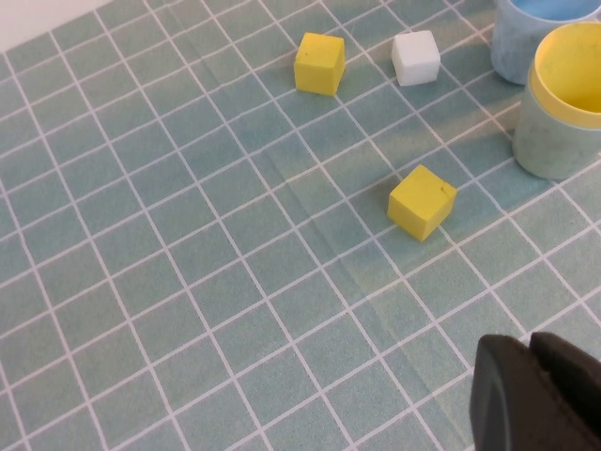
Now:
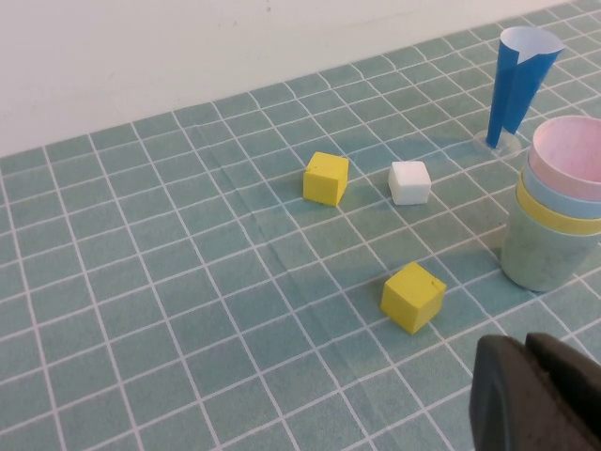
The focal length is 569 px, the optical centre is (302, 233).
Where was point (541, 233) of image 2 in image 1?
[563, 127]
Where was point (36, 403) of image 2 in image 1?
[49, 348]
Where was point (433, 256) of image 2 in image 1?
[443, 146]
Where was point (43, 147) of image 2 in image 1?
[4, 55]
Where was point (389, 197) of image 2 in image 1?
[393, 77]
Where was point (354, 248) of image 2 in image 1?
[356, 146]
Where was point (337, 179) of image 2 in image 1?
[332, 68]
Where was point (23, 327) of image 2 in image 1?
[22, 269]
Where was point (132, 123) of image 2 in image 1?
[96, 11]
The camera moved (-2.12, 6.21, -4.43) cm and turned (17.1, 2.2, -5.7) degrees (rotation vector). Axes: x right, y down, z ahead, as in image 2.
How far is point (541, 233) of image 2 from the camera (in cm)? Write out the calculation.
In image 1: (563, 127)
Lens distortion: small
With the camera's turn undone = (563, 127) rotated by (-17.1, -2.2, 5.7) degrees = (537, 323)
Shift in y = 323 - 233 = 90 px
Pixels from centre = 323 - 233 = 90 px
Depth = (focal length * move down - pixels from centre * move ahead) / shift = (569 * 6.21 - 90 * (-4.43)) / 90 = (3533.49 - (-398.7)) / 90 = 3932.19 / 90 = 43.7 cm
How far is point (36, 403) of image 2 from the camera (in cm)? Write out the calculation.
In image 1: (49, 348)
Lens distortion: small
With the camera's turn undone = (49, 348) rotated by (-17.1, -2.2, 5.7) degrees = (-28, 514)
Shift in y = 514 - 403 = 111 px
Pixels from centre = 514 - 233 = 281 px
Depth = (focal length * move down - pixels from centre * move ahead) / shift = (569 * 6.21 - 281 * (-4.43)) / 111 = (3533.49 - (-1244.83)) / 111 = 4778.32 / 111 = 43.0 cm
